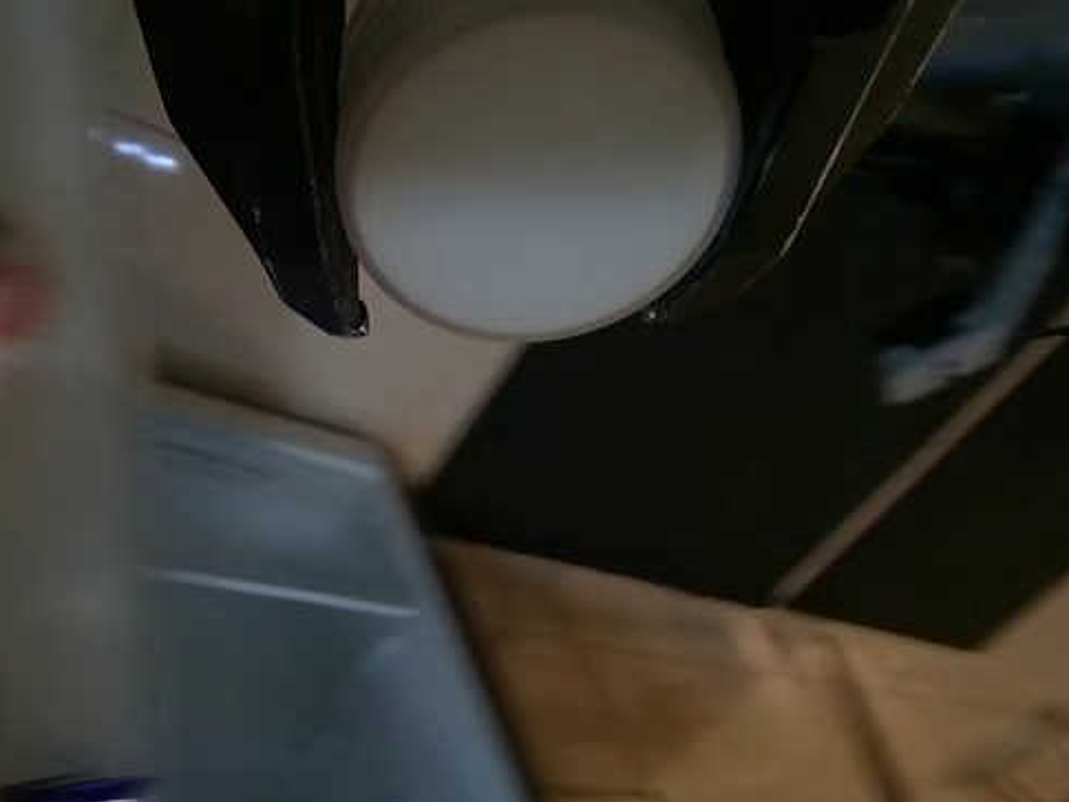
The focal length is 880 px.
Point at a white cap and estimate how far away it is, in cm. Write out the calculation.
Pixel: (542, 160)
Edges: (341, 118), (738, 118)
Apparent size = 738 - 341 = 397 px
Actual size ≈ 3.2 cm
Distance from the camera = focal length * actual size / apparent size = 880 * 3.2 / 397 = 7.1 cm
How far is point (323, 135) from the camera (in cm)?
7.4
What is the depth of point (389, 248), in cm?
7.8
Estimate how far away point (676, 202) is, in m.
0.075
